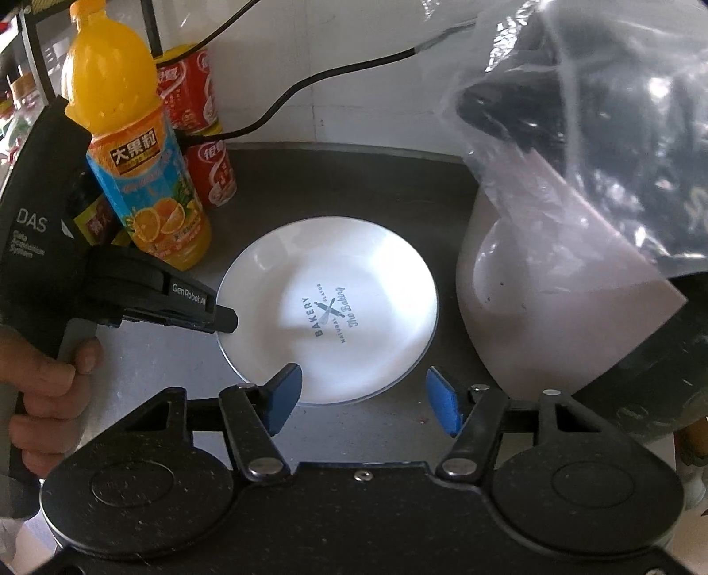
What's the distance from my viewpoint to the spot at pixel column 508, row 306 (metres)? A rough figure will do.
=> Roughly 0.18 m
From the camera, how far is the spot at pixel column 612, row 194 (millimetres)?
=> Roughly 72 mm
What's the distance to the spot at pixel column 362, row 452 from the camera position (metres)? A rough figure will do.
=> Roughly 0.22 m
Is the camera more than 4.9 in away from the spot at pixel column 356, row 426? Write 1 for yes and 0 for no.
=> 1
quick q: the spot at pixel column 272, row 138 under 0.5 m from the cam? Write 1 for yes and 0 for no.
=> 1
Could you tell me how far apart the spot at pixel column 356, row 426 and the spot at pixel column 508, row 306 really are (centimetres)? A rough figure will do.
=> Roughly 14 cm
